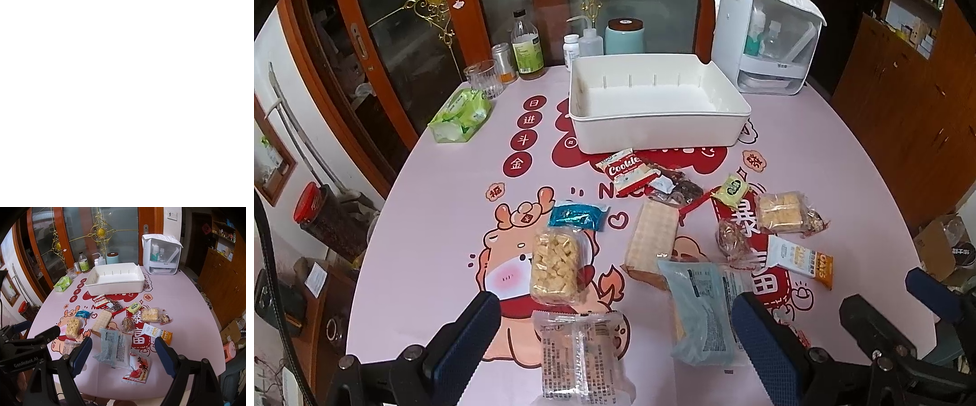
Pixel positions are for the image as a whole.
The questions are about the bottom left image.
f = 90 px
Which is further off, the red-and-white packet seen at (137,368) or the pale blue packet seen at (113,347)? pale blue packet
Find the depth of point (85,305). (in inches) 19
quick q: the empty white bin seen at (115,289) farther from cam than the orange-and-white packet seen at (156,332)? yes
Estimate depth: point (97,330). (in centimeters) 36
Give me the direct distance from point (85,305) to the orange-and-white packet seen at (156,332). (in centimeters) 38
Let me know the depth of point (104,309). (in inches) 17
